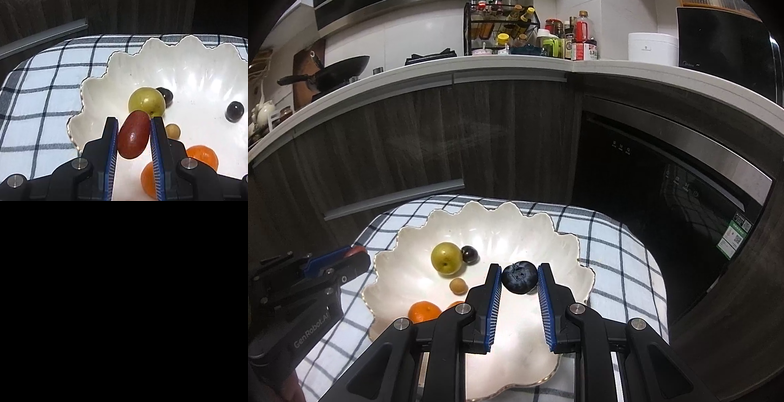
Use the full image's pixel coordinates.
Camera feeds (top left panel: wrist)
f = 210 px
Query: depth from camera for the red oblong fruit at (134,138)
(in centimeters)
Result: about 11.1 centimeters
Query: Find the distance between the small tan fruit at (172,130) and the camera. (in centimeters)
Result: about 25.6 centimeters
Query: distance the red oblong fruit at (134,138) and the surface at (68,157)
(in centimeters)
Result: about 18.0 centimeters
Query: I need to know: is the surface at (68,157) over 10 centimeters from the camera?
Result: yes
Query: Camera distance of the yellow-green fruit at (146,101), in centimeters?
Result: about 25.9 centimeters
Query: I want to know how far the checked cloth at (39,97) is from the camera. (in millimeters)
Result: about 329 millimeters
